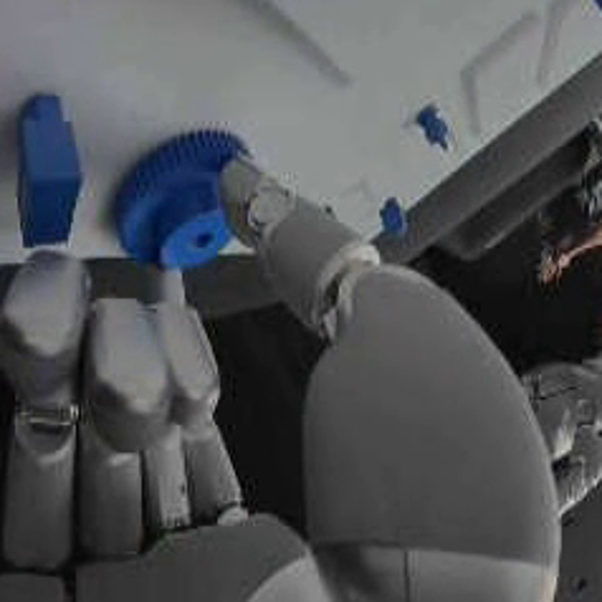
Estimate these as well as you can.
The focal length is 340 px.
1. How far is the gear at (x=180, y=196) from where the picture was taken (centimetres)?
around 11.2 cm
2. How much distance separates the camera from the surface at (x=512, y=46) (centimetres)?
around 15.1 cm
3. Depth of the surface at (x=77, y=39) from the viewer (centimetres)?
around 6.0 cm
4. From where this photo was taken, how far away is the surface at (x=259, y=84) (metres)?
around 0.108 m
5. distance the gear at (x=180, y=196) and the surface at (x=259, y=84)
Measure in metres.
around 0.041 m
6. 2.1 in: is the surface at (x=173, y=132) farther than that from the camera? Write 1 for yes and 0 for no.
1
